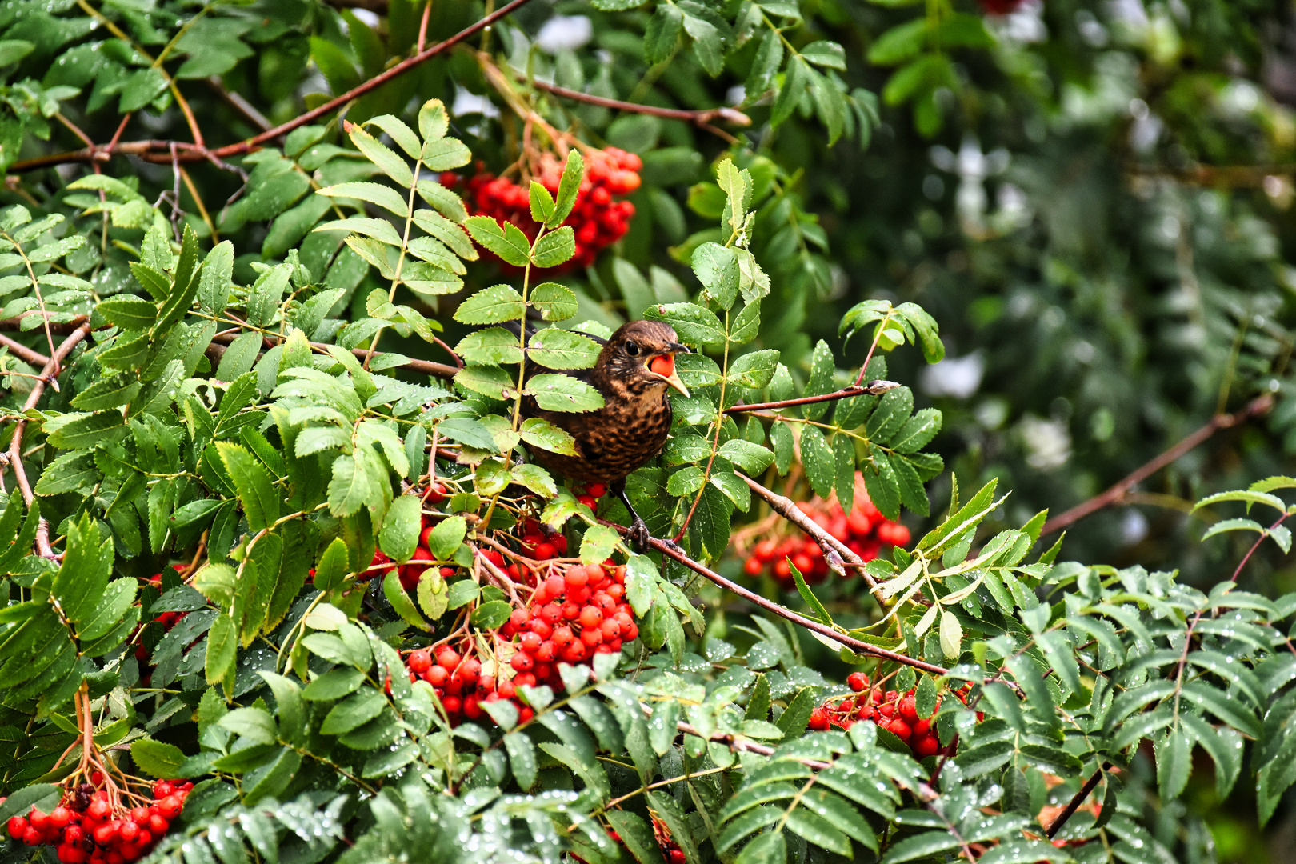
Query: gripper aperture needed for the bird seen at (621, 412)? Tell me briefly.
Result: To grasp the bird seen at (621, 412), the gripper must open about 8.5 centimetres.
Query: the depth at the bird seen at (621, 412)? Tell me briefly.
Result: The z-distance from the camera to the bird seen at (621, 412) is 81.9 centimetres.
